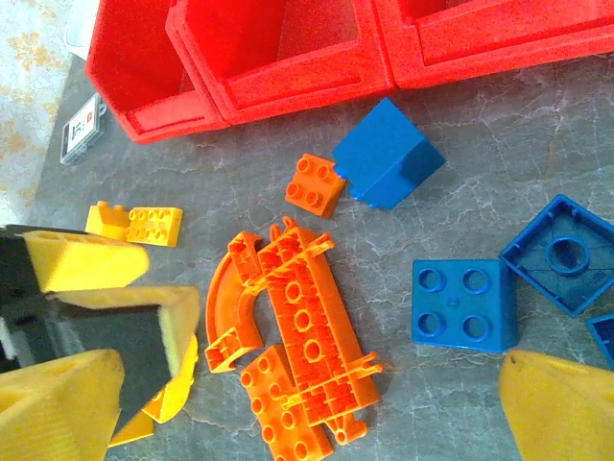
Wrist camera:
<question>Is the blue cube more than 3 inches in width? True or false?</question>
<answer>False.</answer>
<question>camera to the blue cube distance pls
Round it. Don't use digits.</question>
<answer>Seven inches.</answer>
